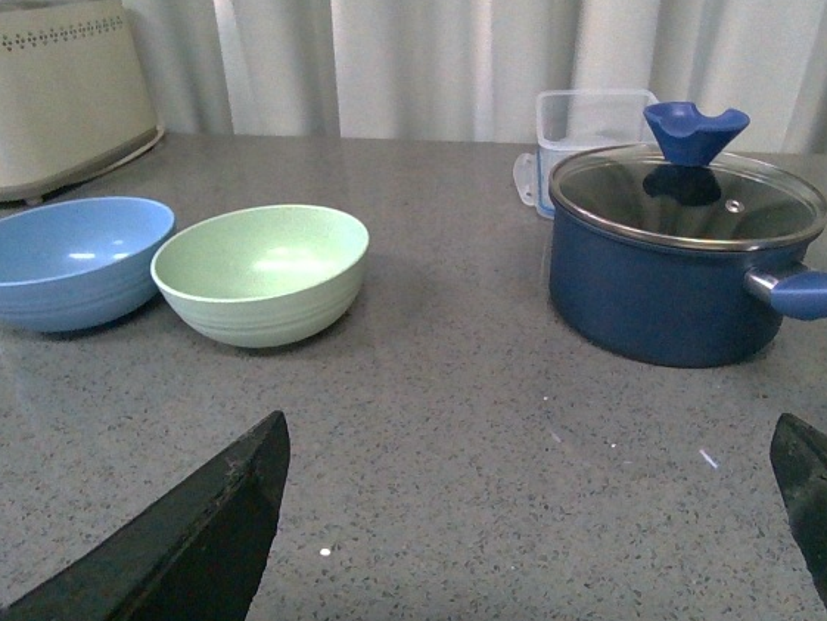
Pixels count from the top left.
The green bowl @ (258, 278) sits 0.381 m from the gripper's fingertips.
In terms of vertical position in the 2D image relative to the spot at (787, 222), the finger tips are further down.
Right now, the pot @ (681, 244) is 0.246 m from the gripper tips.
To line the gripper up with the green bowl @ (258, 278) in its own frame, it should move 0.168 m left and 0.139 m down.
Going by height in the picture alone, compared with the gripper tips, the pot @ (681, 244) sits higher.
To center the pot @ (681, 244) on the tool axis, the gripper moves 0.105 m right and 0.064 m down.
